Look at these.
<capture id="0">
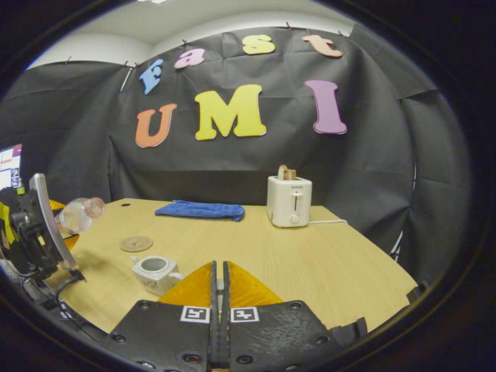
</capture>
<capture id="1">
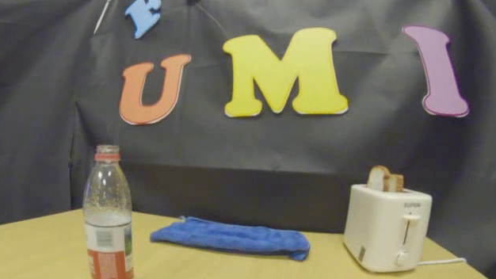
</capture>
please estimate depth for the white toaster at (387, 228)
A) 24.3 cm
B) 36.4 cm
B)
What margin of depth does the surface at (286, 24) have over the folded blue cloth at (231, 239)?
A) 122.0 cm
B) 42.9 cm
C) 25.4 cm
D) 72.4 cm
C)
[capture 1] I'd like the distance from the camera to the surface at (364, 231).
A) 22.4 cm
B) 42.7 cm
B)
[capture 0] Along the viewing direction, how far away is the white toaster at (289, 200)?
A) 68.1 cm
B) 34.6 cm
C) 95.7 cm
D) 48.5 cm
D)
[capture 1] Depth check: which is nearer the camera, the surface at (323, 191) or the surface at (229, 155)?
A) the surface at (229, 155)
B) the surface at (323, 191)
B)
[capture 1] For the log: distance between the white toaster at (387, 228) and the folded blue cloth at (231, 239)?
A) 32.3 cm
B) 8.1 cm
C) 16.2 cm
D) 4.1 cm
A)
